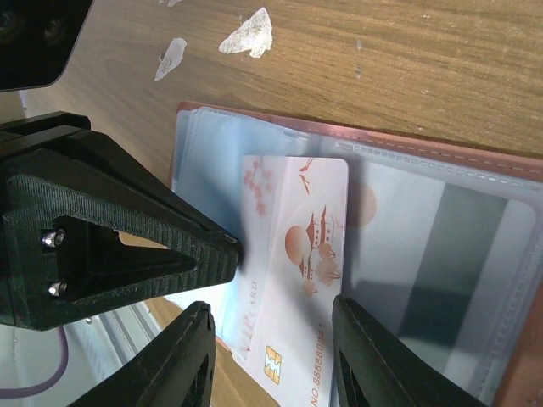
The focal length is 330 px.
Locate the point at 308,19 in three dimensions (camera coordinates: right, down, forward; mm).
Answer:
(12, -63, 112)

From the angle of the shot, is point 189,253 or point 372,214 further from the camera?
point 189,253

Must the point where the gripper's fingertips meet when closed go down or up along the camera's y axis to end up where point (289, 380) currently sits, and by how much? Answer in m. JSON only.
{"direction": "down", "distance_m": 0.027}

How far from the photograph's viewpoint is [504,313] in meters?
0.072

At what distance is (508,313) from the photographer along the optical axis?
0.072m

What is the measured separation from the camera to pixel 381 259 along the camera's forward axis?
0.092 metres

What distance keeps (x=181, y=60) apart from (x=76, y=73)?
19.5 centimetres

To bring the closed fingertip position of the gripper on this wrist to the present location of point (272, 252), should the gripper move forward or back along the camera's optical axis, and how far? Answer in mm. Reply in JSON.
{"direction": "forward", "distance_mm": 22}

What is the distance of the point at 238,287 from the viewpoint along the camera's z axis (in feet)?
0.445

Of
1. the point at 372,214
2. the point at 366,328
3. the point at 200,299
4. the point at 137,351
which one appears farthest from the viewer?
the point at 137,351

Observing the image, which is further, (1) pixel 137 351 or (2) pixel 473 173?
(1) pixel 137 351

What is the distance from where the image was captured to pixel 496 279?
7.3 centimetres

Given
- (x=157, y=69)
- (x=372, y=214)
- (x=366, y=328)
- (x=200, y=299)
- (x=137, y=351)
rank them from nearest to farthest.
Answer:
1. (x=366, y=328)
2. (x=372, y=214)
3. (x=200, y=299)
4. (x=157, y=69)
5. (x=137, y=351)

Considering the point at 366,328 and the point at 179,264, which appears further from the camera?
the point at 179,264

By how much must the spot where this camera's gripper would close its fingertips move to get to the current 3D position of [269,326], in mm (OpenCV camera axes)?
(-2, 12, 25)

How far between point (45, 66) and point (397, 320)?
140 mm

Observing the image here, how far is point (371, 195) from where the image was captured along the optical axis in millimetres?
94

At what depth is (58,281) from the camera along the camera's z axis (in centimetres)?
11.6

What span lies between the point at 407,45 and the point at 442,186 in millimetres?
40

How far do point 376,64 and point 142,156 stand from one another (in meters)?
0.163

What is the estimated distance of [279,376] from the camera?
0.116 metres

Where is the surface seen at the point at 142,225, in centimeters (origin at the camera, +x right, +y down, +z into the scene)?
(-4.4, 0.7, 11.3)

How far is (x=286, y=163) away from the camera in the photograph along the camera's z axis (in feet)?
0.369

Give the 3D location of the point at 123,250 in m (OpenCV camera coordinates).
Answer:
(-0.067, 0.021, 0.149)

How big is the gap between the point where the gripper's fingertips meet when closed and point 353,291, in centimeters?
2.5
